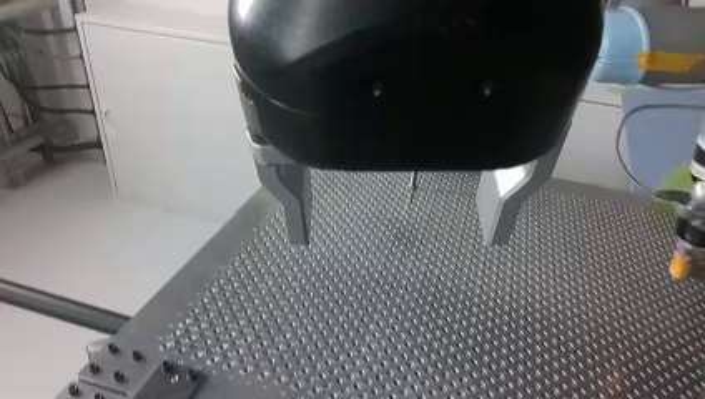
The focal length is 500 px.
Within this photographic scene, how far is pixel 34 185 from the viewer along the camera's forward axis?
2272 millimetres

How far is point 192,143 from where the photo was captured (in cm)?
195.4

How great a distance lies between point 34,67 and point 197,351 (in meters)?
2.299

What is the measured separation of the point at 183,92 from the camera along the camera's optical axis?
1.843 m

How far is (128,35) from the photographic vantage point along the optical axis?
1789mm

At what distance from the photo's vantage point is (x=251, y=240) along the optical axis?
0.757 m

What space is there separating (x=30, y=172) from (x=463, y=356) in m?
2.442

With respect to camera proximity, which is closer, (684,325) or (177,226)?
(684,325)

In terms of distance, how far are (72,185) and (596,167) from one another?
2166mm

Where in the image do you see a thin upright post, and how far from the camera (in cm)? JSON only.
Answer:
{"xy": [414, 183], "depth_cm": 94.5}

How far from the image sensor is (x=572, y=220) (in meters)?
0.882

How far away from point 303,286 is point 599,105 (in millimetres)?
1279

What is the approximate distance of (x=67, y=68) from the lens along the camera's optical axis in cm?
225.7

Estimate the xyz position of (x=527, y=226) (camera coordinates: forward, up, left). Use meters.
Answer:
(0.850, -0.020, -0.285)

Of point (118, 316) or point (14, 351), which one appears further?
point (14, 351)

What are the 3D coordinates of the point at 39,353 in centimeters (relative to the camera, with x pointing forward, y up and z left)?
(154.6, -42.2, 97.5)

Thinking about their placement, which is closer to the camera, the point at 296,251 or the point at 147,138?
the point at 296,251

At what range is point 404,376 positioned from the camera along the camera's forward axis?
1.854ft

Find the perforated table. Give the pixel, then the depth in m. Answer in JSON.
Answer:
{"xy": [399, 331], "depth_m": 0.622}
